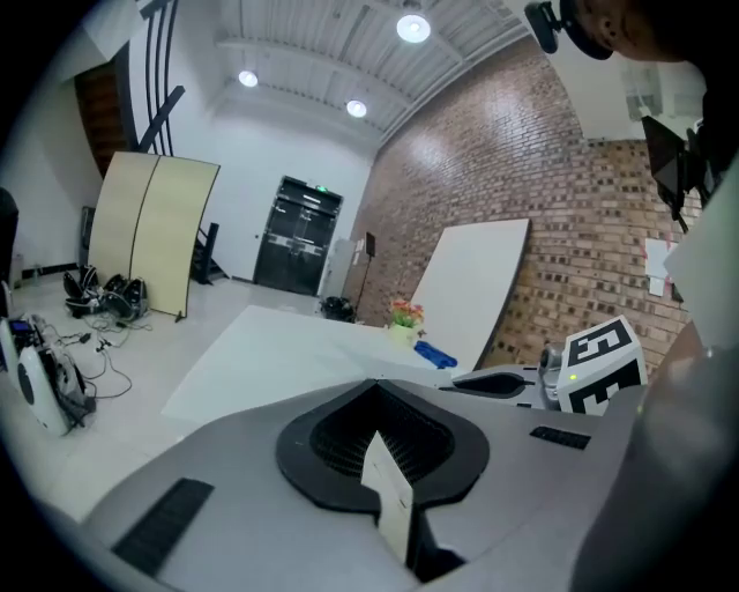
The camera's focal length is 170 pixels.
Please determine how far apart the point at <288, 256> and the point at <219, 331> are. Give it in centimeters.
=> The point at <219, 331> lies at a distance from the point at <288, 256> of about 350.0 centimeters.
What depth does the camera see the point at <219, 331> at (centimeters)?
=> The camera is separated from the point at <219, 331> by 166.6 centimeters.
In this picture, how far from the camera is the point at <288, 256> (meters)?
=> The z-distance from the camera to the point at <288, 256> is 4.731 meters.
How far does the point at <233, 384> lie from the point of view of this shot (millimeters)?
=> The camera sees the point at <233, 384> at a depth of 242 millimeters.
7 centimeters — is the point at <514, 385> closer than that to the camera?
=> no
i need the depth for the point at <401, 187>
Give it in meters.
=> Relative to the camera, the point at <401, 187> sits at a depth of 2.963 meters.
